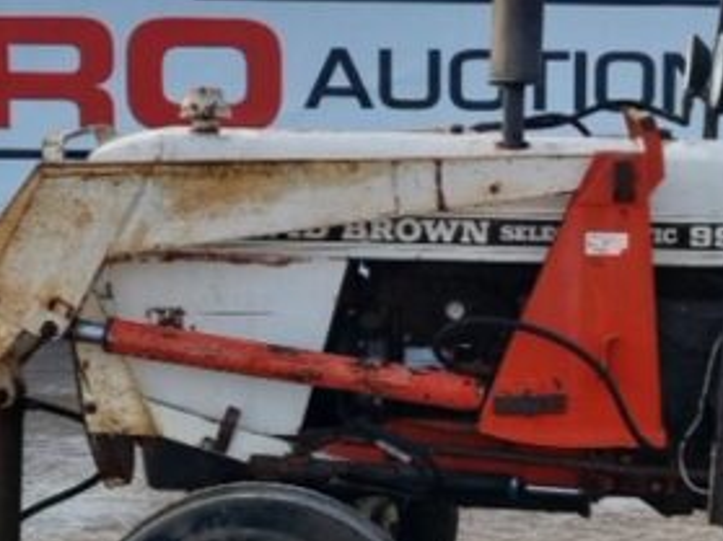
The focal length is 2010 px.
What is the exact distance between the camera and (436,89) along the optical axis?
1304cm

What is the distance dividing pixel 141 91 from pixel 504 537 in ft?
21.7

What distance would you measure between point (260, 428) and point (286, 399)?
0.31 ft

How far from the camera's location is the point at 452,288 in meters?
5.03

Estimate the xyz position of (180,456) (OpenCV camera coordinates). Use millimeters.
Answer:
(-456, 473, 5162)

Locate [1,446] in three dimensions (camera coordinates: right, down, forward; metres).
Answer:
(-0.85, 0.42, 4.87)

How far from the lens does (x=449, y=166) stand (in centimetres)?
483

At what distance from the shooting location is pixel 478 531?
745cm

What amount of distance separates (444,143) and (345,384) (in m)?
0.66

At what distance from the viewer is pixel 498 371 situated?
493cm

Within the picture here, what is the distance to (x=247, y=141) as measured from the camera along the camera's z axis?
494 centimetres

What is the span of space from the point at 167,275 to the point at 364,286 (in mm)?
483

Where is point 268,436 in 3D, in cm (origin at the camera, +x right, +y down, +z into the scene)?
(-23, 41, 496)

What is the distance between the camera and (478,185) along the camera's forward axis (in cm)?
483

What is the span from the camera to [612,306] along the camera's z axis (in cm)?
487

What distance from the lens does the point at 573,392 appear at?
4.90 metres

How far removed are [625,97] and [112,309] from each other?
827cm

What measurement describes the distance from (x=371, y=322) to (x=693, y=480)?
89cm
